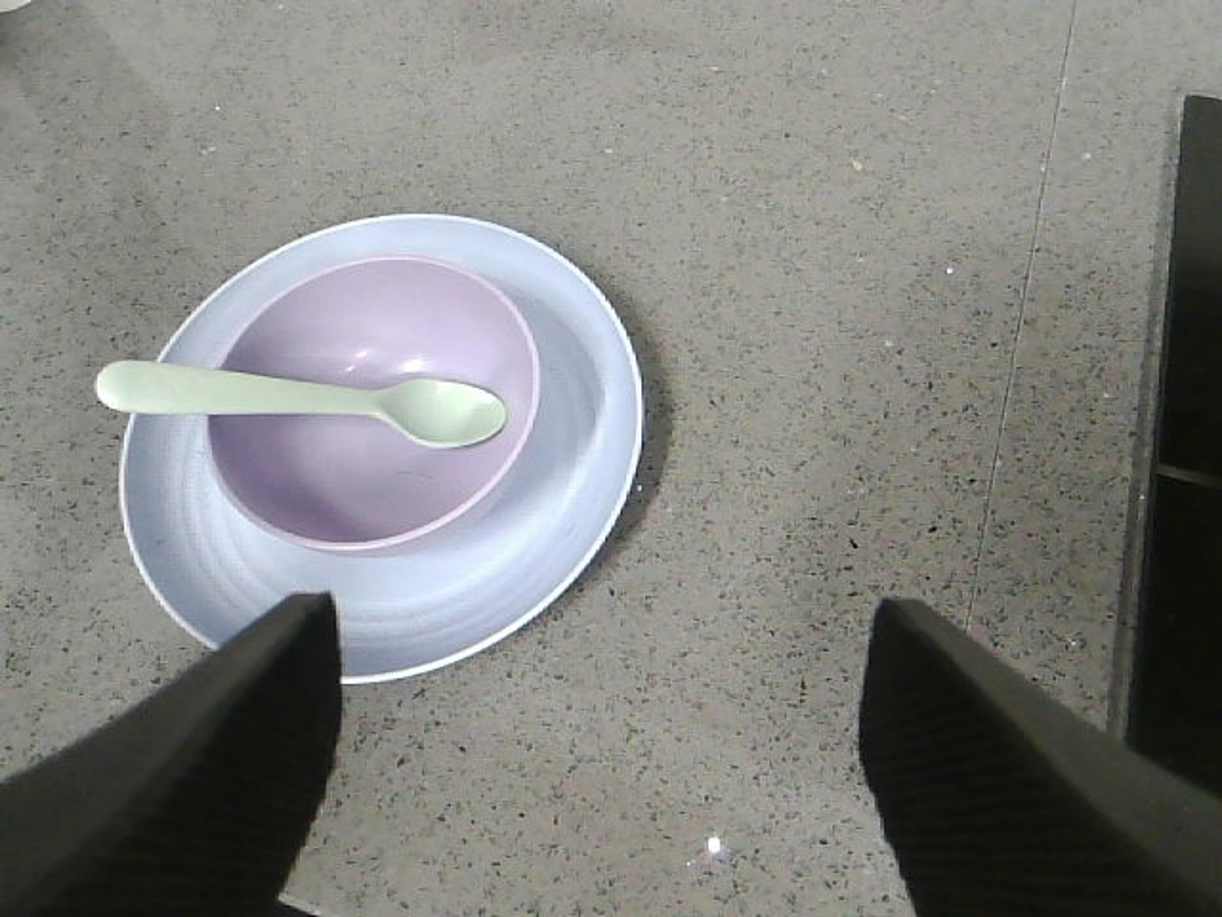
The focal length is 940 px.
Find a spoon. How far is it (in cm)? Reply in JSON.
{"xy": [434, 411], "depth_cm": 40.7}
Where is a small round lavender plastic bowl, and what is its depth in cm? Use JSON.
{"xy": [340, 486], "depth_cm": 40.2}
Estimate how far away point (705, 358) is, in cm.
43.5
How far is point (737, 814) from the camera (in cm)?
34.3
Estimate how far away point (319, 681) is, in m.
0.107
